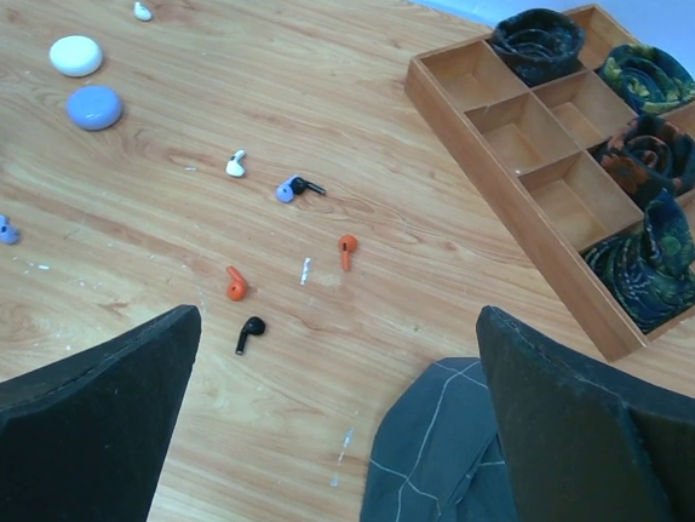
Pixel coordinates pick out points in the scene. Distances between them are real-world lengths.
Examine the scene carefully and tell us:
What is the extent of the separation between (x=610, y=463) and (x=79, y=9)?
684 mm

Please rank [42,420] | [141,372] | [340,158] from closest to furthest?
1. [42,420]
2. [141,372]
3. [340,158]

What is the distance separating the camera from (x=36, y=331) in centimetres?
37.5

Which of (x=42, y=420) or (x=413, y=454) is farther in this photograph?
(x=413, y=454)

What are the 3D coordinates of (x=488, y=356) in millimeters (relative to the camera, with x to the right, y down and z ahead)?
(42, 29, 140)

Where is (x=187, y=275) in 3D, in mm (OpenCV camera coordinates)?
(-137, 12, 406)

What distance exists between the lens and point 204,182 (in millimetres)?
452

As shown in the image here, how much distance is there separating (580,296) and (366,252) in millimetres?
188

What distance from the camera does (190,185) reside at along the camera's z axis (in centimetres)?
44.9

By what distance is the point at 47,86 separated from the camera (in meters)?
0.494

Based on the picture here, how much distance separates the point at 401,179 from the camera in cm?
46.9

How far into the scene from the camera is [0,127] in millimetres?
465

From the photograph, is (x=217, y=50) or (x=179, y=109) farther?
(x=217, y=50)

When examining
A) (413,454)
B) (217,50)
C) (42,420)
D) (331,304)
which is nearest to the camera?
(42,420)

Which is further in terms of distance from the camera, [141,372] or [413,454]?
[413,454]

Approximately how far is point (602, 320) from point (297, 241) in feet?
0.879

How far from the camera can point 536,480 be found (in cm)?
10.3

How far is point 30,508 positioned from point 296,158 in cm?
42.2

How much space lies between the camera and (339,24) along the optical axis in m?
0.572

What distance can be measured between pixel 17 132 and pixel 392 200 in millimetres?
375

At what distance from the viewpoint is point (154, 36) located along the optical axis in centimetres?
54.0

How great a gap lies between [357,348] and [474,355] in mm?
97

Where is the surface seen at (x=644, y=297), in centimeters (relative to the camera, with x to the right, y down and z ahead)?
(23.4, 2.9, 36.2)
